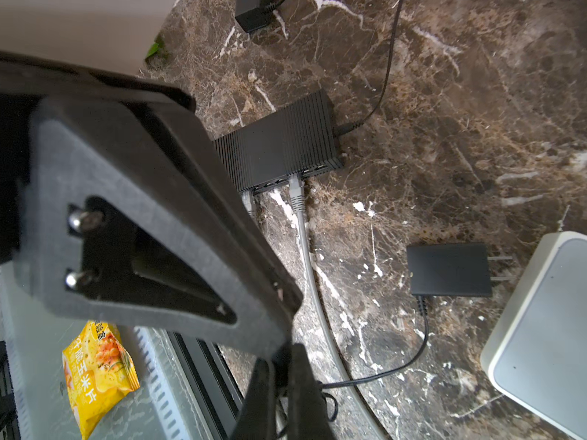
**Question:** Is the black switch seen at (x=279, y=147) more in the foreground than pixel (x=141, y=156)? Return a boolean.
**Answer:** false

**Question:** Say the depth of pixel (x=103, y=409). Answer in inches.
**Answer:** 12.3

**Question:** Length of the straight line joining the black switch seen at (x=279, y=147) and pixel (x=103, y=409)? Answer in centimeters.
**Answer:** 38.7

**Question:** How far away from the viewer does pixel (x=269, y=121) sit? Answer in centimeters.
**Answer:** 25.1

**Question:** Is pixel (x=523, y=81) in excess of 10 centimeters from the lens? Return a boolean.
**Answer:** true

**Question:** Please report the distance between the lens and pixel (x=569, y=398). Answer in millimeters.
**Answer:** 151

